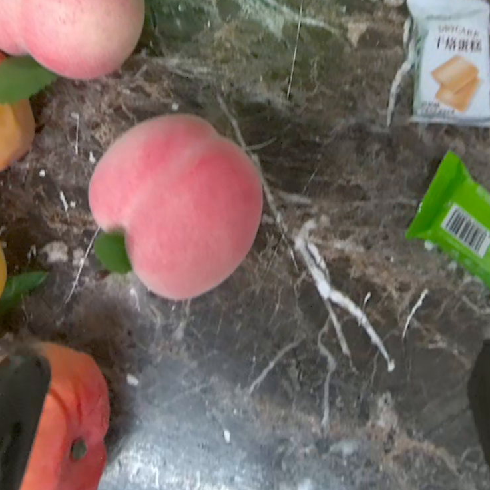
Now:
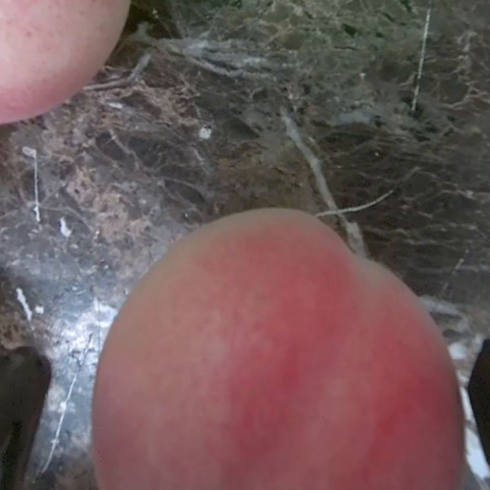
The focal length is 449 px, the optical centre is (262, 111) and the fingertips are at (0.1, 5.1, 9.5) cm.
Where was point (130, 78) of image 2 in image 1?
[135, 77]
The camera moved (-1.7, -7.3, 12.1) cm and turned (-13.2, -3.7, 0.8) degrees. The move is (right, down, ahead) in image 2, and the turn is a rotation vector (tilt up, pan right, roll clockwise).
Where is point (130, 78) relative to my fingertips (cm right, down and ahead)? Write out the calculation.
In image 1: (135, 77)
Lens distortion: small
With the camera's turn undone = (135, 77) rotated by (13.2, 3.7, -0.8) degrees = (160, -28)
Disparity in y = -28 − 78 = -106 px
Pixels from centre = -28 − 111 = -139 px
Depth = (focal length × move down − pixels from centre × move ahead) / disparity = (449 × (-7.3) − (-139) × 12.1) / (-106) = (-3277.7 − (-1681.9)) / (-106) = -1595.8 / (-106) = 15.1 cm
Right of the camera = (x − centre x) × depth / focal length = (130 − 262) × 15.1 / 449 = -4.4 cm
Down from the camera = (y − centre y) × depth / focal length = (78 − 111) × 15.1 / 449 = -1.1 cm
Offset = (right, down, depth) − fingertips = (-4.4, -1.1, 15.1) − (0.1, 5.1, 9.5) = (-4.5, -6.2, 5.6) cm
Would closing now pinch that exact spot? no
